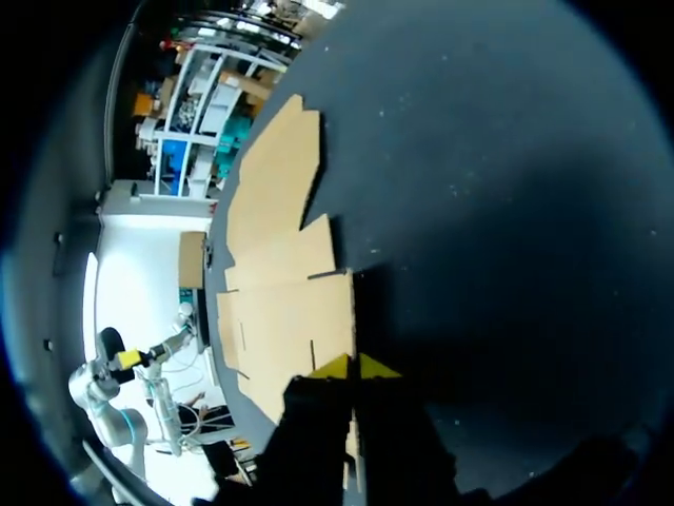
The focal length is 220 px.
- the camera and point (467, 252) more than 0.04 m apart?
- Yes.
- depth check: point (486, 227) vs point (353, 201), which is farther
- Point (353, 201).
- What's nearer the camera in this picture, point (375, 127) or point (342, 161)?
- Point (375, 127).
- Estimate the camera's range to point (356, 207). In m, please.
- 0.128 m.
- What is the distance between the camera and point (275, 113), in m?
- 0.254 m.
